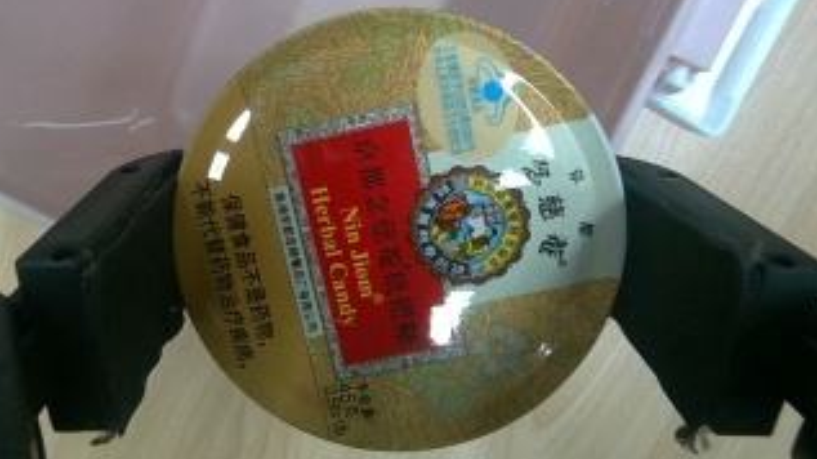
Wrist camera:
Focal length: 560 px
Before the grasp: does the round gold candy tin located at (400, 215) fit within a 3 cm grip aperture?
A: No B: Yes
A
At what distance from the camera does the round gold candy tin located at (400, 215) appear?
A: 8.4 cm B: 5.3 cm
A
Estimate the camera's range to the red label located at (359, 174).
A: 8.3 cm B: 5.1 cm
A
